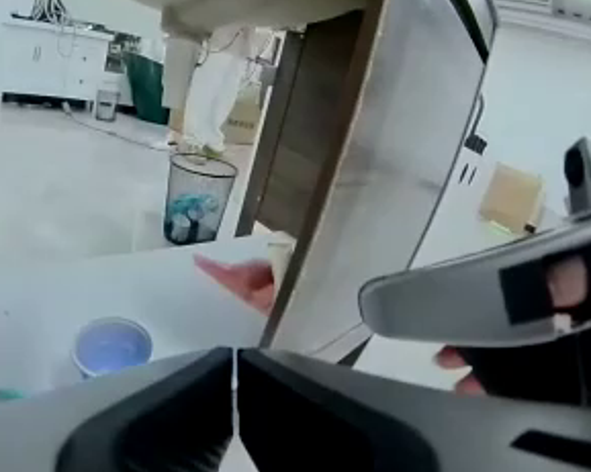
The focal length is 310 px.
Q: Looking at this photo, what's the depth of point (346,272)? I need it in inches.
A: ~14.1 in.
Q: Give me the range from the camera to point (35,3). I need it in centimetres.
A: ~179.9 cm.
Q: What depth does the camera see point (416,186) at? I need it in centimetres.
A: ~40.4 cm.
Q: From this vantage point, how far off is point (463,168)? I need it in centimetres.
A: ~137.7 cm.
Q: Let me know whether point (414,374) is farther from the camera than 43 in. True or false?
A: False.
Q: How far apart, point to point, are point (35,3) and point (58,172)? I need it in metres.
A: ~2.498 m.
